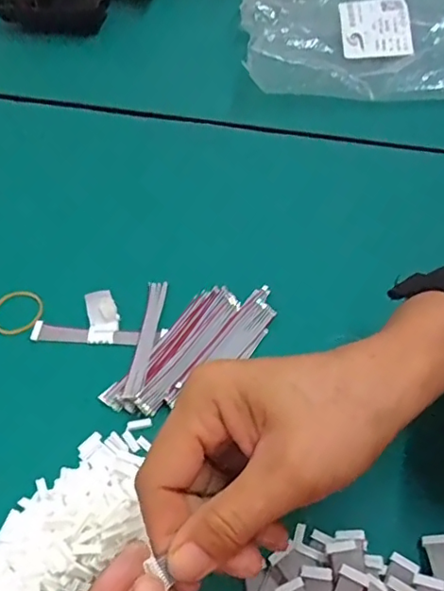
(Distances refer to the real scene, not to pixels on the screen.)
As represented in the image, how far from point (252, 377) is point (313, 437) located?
3.2cm

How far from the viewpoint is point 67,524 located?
0.281 metres

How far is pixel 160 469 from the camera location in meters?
0.201

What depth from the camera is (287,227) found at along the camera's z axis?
0.491m

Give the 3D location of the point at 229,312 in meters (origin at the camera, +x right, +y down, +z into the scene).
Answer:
(0.005, 0.011, 0.346)

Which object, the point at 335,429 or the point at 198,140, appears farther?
the point at 198,140

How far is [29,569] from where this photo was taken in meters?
0.271

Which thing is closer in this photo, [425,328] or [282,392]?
[282,392]

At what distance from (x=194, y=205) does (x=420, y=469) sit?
308 millimetres

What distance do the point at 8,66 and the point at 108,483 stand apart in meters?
0.435

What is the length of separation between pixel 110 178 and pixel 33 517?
29.9 centimetres

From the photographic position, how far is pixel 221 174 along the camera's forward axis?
0.480 metres

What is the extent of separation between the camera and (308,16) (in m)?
0.502

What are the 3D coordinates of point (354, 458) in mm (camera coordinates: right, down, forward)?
(48, 59, 193)

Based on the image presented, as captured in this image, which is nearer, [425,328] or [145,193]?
[425,328]

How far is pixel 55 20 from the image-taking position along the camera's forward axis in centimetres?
54.9

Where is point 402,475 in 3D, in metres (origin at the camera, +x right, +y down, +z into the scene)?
(0.097, 0.096, 0.284)

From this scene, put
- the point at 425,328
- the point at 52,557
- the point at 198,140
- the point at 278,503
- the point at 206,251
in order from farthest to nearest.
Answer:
the point at 206,251 > the point at 198,140 > the point at 52,557 > the point at 425,328 > the point at 278,503

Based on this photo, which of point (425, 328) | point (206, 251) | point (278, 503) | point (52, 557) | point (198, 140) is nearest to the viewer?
point (278, 503)

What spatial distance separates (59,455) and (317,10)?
443mm

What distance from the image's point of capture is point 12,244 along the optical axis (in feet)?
1.593

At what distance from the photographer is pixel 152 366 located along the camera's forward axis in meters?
0.333

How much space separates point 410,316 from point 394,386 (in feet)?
0.125
